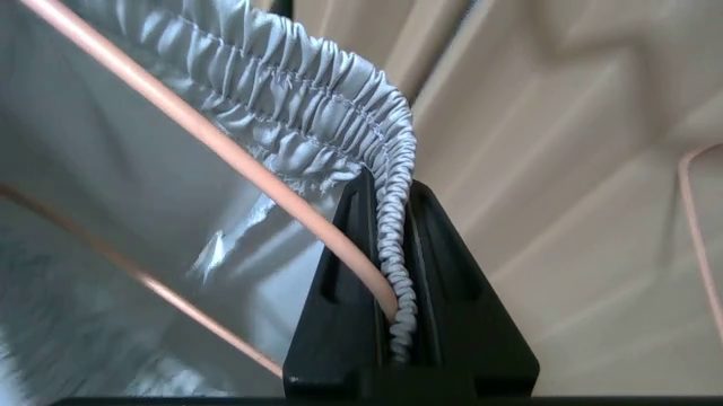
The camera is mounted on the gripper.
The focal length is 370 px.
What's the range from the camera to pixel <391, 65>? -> 22.4 in
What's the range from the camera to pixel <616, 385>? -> 22.5 in
